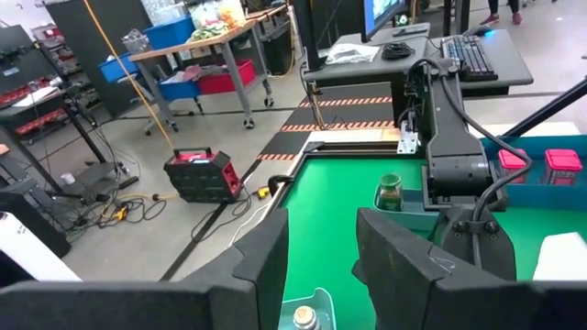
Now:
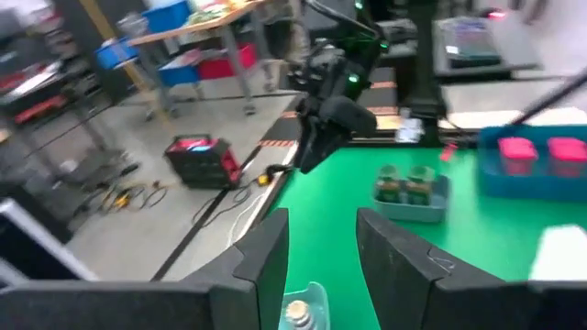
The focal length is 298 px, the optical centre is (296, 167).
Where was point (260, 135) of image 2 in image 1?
[259, 149]
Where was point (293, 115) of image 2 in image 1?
[292, 129]
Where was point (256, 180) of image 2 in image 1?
[256, 193]
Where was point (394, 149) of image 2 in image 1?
[395, 160]
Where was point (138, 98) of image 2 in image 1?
[137, 112]
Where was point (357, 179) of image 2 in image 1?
[359, 189]
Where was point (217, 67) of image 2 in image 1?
[217, 82]
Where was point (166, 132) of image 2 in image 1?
[165, 145]
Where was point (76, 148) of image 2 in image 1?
[75, 161]
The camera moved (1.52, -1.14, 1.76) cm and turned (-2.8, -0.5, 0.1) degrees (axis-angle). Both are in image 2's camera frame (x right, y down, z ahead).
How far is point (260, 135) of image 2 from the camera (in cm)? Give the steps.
Same point in image 1: (259, 149)
Lens distortion: small
Corrected for the turn = (259, 149) rotated by (2.8, 0.5, -0.1) degrees = (261, 134)
Disparity in x = 261 - 260 = 1 px, too small to triangulate
Estimated depth ≈ 292.6 cm
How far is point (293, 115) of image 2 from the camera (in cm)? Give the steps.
Same point in image 1: (292, 129)
Lens distortion: small
Corrected for the turn = (292, 129) rotated by (2.8, 0.5, -0.1) degrees = (295, 114)
Disparity in x = 295 - 293 = 2 px, too small to triangulate
Estimated depth ≈ 309.4 cm
